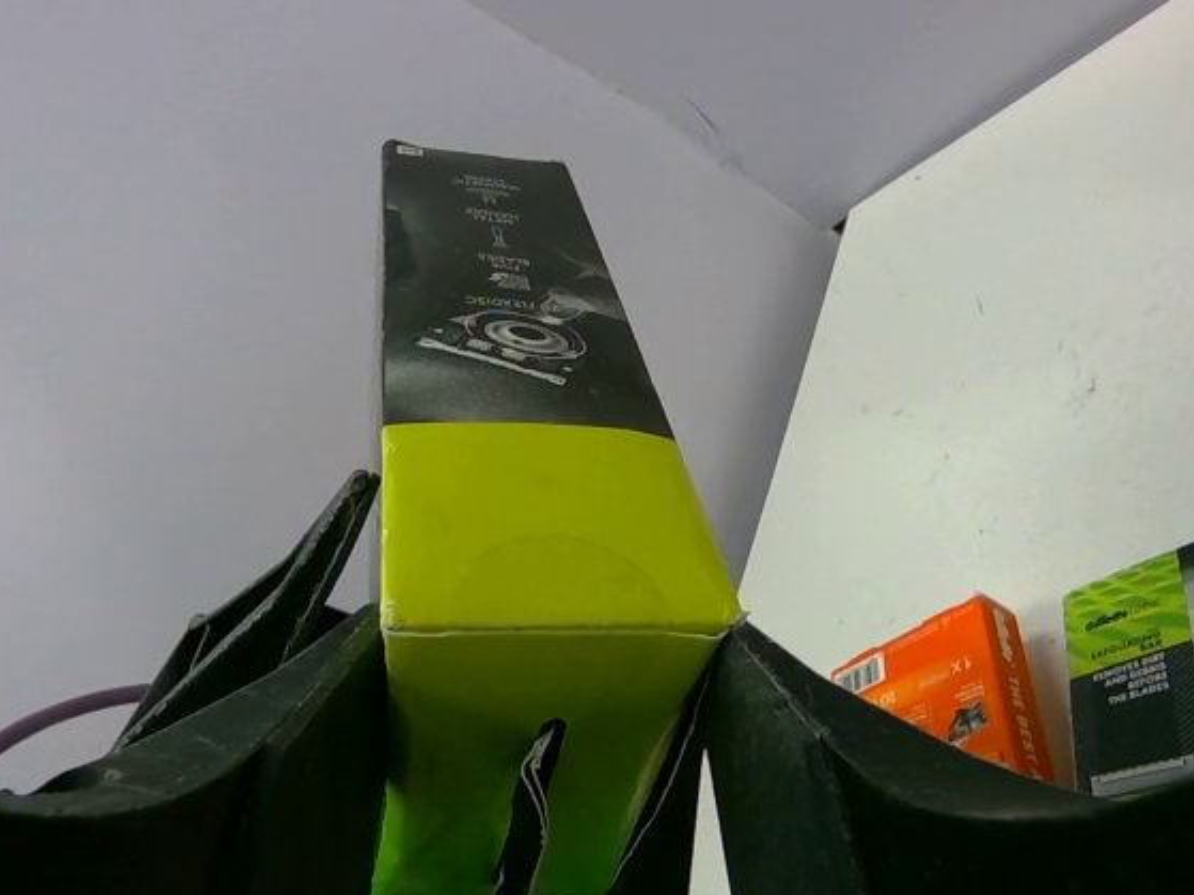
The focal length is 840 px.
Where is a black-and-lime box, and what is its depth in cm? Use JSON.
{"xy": [1152, 631], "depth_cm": 30.6}
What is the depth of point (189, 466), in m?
0.59
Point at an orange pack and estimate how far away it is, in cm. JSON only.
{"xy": [953, 678], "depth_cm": 39.2}
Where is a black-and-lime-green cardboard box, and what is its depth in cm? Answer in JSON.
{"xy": [560, 588], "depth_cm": 12.1}
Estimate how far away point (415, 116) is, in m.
0.69
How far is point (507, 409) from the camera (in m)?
0.15
